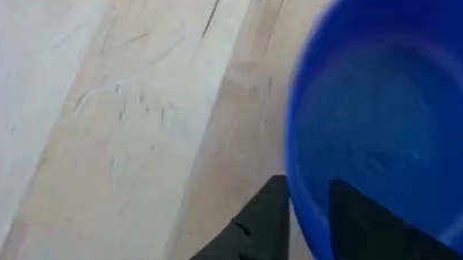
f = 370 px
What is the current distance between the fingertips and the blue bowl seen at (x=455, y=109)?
roughly 9.0 cm

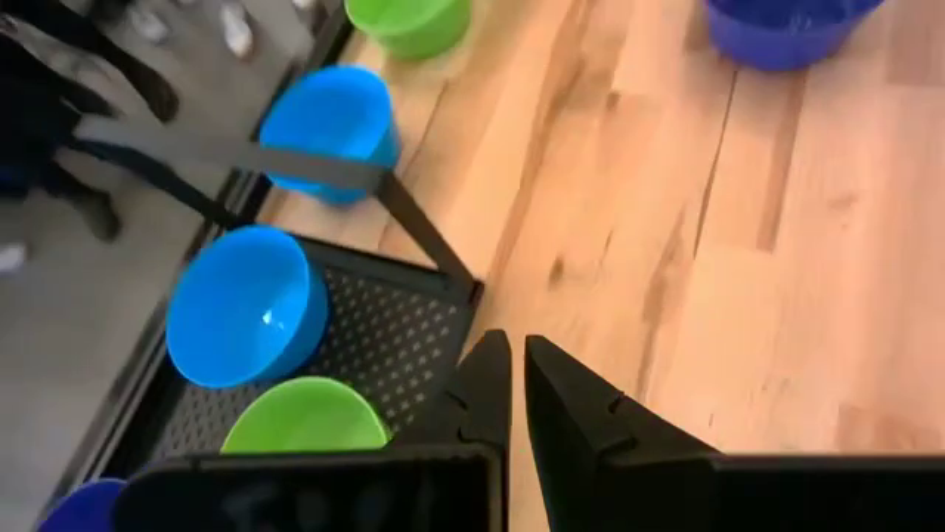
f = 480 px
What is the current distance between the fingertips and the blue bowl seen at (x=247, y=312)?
roughly 33.7 cm

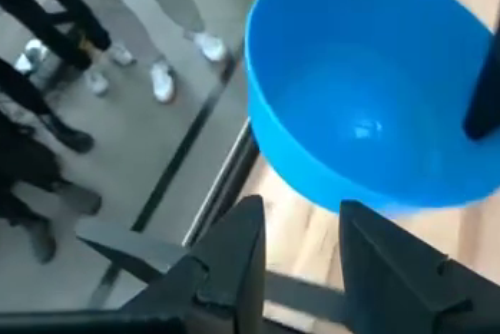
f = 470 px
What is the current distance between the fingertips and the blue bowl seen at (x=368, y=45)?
roughly 14.6 cm

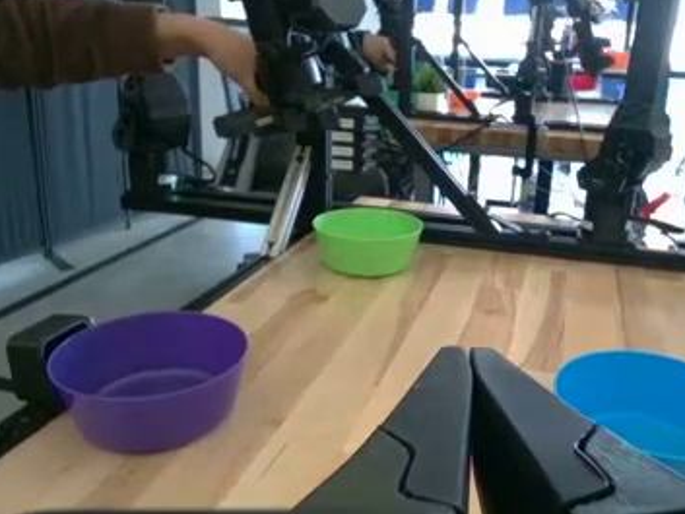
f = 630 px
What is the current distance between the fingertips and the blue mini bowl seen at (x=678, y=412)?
roughly 35.4 cm

